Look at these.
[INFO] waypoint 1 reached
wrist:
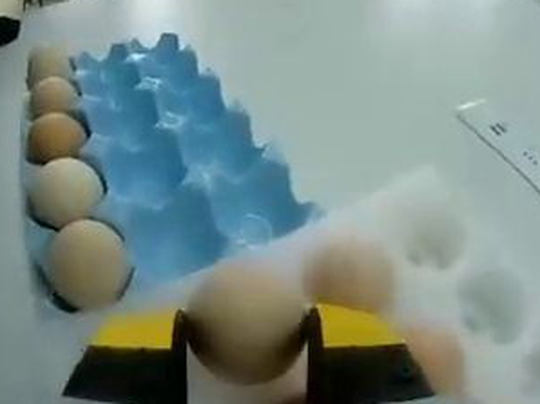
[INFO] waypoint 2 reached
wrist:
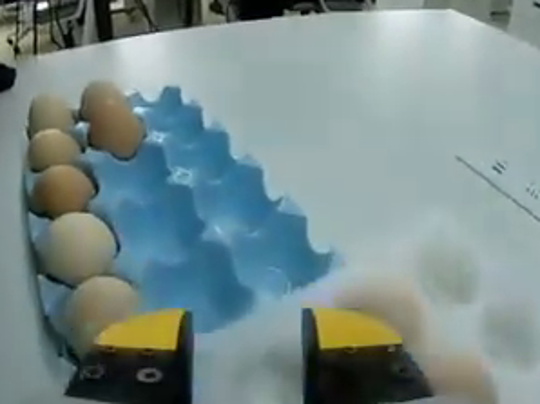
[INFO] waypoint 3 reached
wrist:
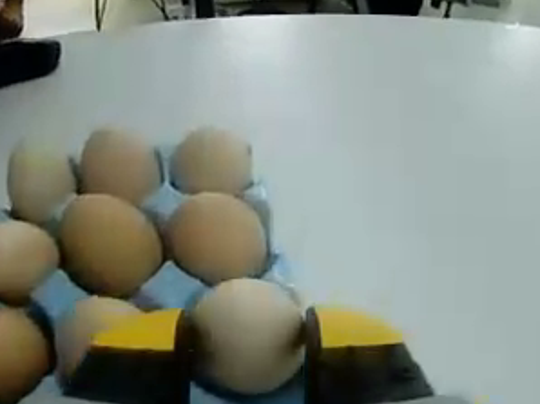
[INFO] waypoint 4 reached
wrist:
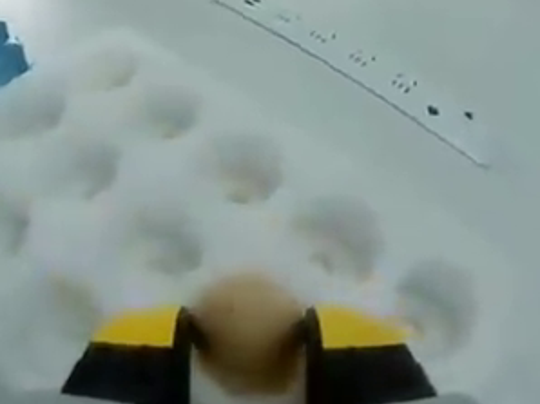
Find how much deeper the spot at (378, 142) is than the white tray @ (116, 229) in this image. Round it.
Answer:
Around 9 cm
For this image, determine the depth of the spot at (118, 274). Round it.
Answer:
Around 13 cm
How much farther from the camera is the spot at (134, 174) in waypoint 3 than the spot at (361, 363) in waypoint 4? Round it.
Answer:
9 cm
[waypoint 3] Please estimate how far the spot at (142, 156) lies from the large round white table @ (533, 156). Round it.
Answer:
Around 29 cm
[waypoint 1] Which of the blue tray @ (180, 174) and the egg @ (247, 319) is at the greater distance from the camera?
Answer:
The blue tray
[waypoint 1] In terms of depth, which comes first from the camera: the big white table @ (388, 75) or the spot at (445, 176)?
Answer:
The spot at (445, 176)
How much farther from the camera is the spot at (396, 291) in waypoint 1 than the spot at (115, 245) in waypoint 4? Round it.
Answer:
2 cm
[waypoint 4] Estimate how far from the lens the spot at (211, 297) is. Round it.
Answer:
Around 12 cm
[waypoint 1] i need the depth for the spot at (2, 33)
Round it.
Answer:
Around 36 cm
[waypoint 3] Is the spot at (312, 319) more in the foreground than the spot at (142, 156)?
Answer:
Yes
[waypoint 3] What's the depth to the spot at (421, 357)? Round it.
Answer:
Around 16 cm
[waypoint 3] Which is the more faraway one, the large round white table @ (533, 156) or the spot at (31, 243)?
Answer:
The large round white table @ (533, 156)
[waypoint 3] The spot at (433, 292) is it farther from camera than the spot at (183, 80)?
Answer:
No
